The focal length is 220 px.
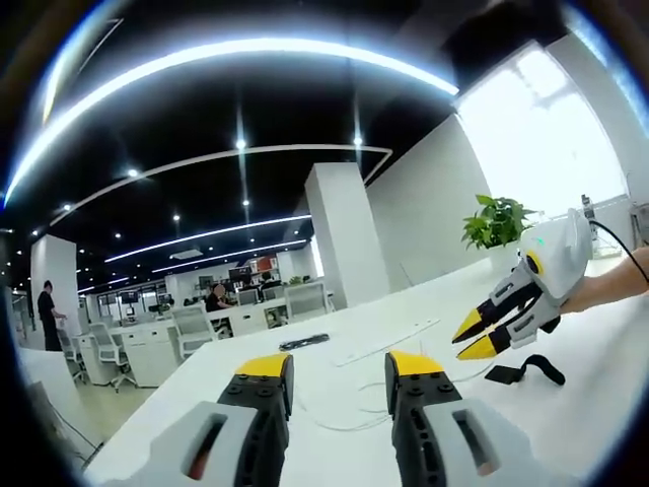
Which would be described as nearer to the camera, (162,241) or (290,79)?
(290,79)

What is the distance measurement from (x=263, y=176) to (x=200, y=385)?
350.8cm

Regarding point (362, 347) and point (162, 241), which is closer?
point (362, 347)

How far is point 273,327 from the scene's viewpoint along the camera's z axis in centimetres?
225.1

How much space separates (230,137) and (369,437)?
3042 mm

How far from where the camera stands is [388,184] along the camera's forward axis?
3.533m

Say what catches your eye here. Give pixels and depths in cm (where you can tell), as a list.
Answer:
- potted plant (497, 222): 70.4 cm
- wire (347, 428)
- white desk (608, 406)
- black Velcro strap (523, 370)

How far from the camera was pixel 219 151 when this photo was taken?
2240mm

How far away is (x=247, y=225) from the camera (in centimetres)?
464.6

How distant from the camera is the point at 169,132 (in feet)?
5.537

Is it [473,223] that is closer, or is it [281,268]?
[473,223]

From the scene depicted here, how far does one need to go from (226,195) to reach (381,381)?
4.049 meters

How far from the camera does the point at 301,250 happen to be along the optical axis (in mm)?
5216

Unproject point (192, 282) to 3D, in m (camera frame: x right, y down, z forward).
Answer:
(-4.184, 0.761, 5.265)

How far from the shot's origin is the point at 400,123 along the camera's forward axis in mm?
2511

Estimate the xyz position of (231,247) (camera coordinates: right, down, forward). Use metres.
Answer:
(-2.737, -0.250, 5.235)

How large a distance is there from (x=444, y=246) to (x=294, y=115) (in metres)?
2.596

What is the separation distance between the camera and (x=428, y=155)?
2574 millimetres
